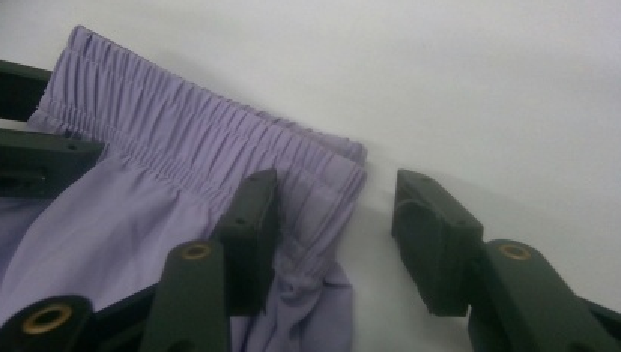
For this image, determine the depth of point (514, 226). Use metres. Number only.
0.105
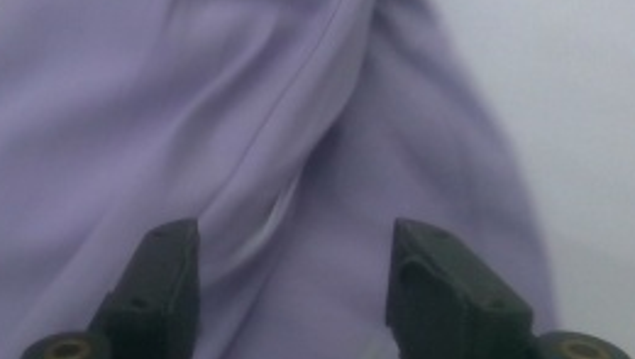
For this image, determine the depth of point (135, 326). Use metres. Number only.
0.067
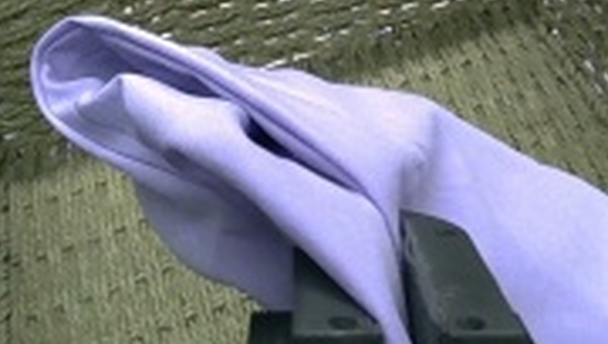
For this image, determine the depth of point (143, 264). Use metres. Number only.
0.287
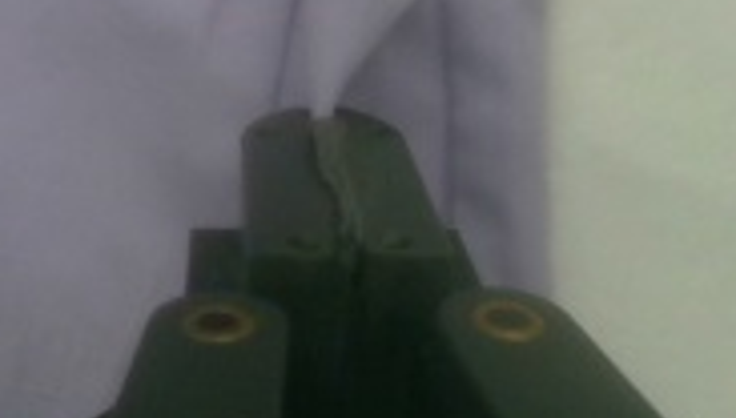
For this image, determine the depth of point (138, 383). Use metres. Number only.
0.064
